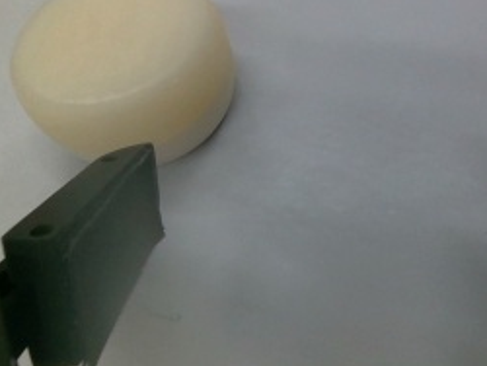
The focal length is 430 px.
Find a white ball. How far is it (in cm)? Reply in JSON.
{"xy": [123, 63], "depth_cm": 12.1}
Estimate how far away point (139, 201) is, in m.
0.085
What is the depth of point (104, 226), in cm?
7.1
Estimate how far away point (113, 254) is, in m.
0.074
